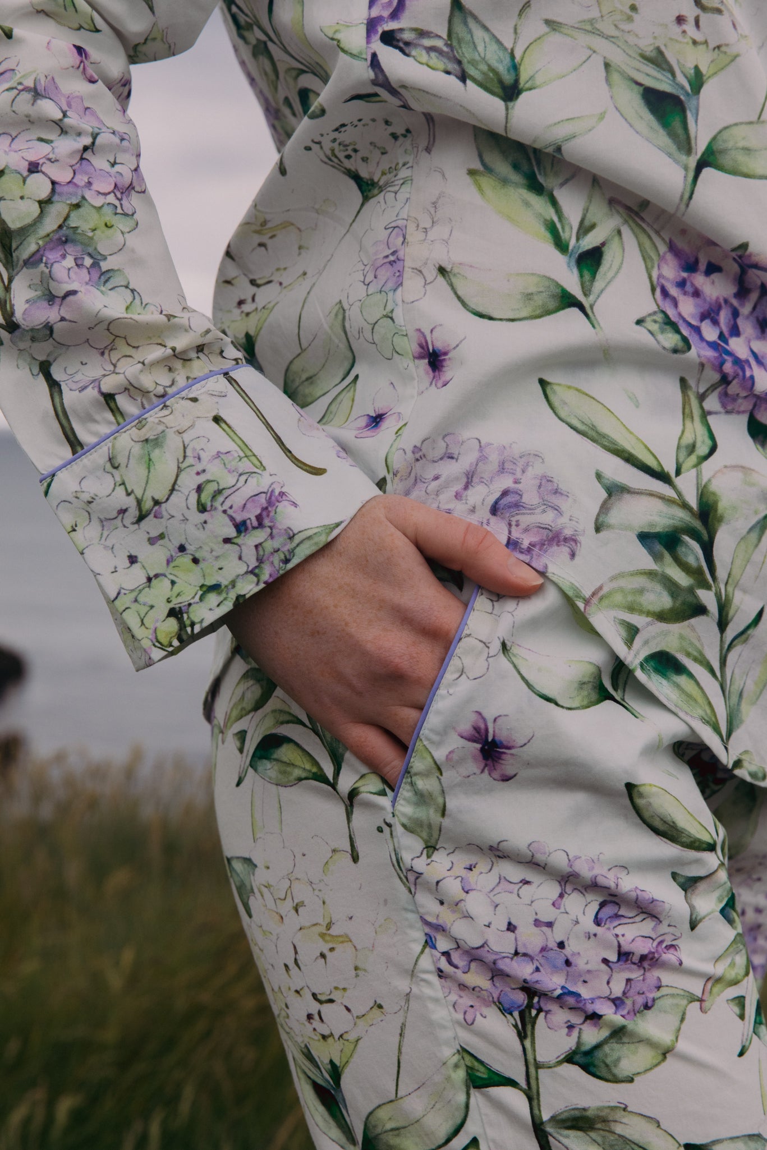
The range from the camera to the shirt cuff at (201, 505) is 60.1 cm.
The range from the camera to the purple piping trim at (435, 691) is 57.2 cm.
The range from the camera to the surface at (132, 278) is 61.8 cm.
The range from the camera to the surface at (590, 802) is 57.8 cm.
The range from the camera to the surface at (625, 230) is 61.4 cm.
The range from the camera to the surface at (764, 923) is 76.8 cm.
